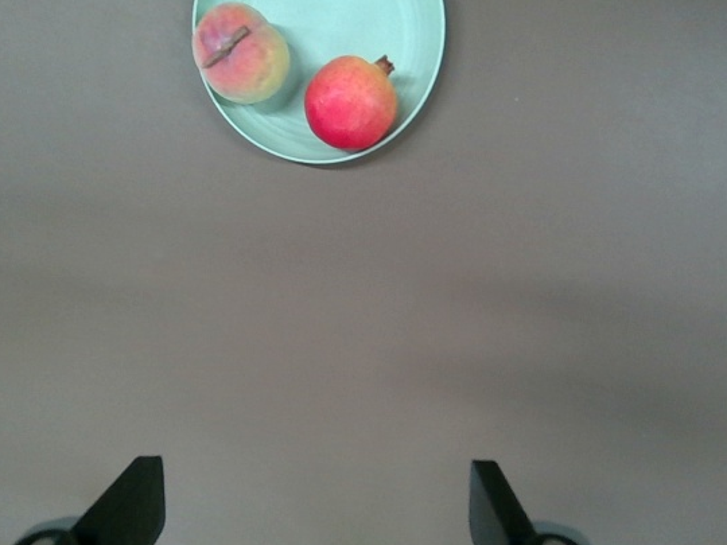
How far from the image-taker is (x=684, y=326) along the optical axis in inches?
20.42

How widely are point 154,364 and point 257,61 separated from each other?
0.34 metres

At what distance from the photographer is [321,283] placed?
53.9 cm

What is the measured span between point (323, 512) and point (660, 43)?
1.924 feet

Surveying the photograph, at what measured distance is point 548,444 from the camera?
557 millimetres

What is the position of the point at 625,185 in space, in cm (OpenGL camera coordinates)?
(24.7, 8.3, -49.4)

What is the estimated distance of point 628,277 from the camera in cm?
51.3

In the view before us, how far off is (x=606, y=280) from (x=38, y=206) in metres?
0.59

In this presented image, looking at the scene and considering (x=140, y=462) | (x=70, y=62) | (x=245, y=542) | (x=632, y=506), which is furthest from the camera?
(x=245, y=542)

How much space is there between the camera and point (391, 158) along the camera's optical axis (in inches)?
19.96

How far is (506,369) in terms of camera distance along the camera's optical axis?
0.54m

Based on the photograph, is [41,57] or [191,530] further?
[191,530]

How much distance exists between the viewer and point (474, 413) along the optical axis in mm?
556

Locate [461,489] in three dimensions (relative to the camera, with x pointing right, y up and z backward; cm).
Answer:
(10.8, -24.0, -57.3)

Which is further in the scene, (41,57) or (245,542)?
(245,542)

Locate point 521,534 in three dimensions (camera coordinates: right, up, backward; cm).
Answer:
(3.4, -5.7, -11.2)

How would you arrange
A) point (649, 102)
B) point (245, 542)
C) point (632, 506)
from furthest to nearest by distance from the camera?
point (245, 542), point (632, 506), point (649, 102)

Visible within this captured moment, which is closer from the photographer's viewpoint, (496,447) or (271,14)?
(271,14)

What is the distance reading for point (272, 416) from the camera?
1.892 ft

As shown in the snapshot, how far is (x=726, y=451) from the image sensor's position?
1.775 ft

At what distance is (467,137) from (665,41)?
0.620ft

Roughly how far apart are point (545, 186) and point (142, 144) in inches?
15.78

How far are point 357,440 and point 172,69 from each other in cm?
43.0
